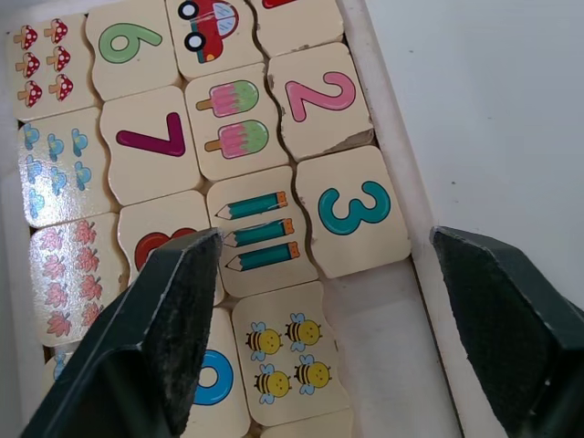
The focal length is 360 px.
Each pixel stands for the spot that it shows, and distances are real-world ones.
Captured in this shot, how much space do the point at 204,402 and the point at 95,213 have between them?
65 mm

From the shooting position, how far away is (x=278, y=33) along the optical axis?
11.3cm

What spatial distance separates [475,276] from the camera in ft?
0.27

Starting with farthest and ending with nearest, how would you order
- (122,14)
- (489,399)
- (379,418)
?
(122,14) > (379,418) > (489,399)

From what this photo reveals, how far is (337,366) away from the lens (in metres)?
0.10

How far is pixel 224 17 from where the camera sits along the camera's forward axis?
0.12m

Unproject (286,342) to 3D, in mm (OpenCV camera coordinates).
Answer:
(-1, 35, 100)

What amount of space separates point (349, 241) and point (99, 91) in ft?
0.30

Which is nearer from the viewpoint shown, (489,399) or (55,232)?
(489,399)

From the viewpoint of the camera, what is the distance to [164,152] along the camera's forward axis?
11.0 cm

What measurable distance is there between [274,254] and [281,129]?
38 millimetres

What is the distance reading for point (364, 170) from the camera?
10.6cm

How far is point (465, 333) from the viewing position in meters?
0.09

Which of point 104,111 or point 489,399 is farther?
point 104,111

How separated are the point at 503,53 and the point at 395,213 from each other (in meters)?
0.06

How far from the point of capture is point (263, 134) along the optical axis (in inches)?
4.29

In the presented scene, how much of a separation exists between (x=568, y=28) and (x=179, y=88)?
0.13m

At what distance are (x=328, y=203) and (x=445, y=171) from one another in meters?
0.04

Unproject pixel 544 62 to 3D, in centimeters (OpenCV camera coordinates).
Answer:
(8.1, -5.0, 11.1)

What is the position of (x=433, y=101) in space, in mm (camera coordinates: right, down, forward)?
(45, -37, 111)

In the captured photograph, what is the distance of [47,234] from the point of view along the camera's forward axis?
108 mm

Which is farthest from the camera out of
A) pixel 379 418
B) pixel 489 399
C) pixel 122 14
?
pixel 122 14

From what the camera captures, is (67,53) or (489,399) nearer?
(489,399)
